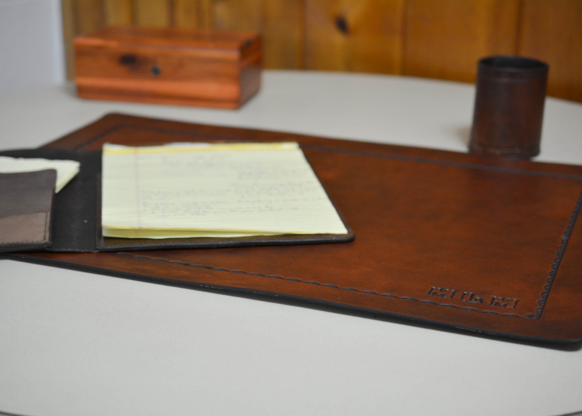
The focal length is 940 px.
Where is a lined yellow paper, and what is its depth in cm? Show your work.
Location: (213, 192)
Opposite edges: (103, 188), (327, 197)
Size in the image = √((327 - 103)² + (197 - 188)²) = 224 px
Physical size ≈ 21.1 cm
Depth = focal length × physical size / size in the image = 940 × 21.1 / 224 = 88.5 cm
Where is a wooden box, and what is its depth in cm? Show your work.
Location: (168, 66)
Opposite edges: (76, 64), (259, 69)
Size in the image = √((259 - 76)² + (69 - 64)²) = 183 px
Physical size ≈ 23.7 cm
Depth = focal length × physical size / size in the image = 940 × 23.7 / 183 = 121.7 cm
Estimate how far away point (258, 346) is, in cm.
74.0
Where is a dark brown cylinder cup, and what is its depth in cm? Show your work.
Location: (508, 106)
Opposite edges: (501, 155), (515, 56)
Size in the image = √((515 - 501)² + (155 - 56)²) = 100 px
Physical size ≈ 10.9 cm
Depth = focal length × physical size / size in the image = 940 × 10.9 / 100 = 102.5 cm
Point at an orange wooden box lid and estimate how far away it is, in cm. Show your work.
Location: (172, 39)
Opposite edges: (78, 37), (256, 42)
Size in the image = √((256 - 78)² + (42 - 37)²) = 178 px
Physical size ≈ 23.3 cm
Depth = focal length × physical size / size in the image = 940 × 23.3 / 178 = 123.0 cm
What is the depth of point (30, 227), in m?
0.83
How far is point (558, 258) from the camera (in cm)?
82.3
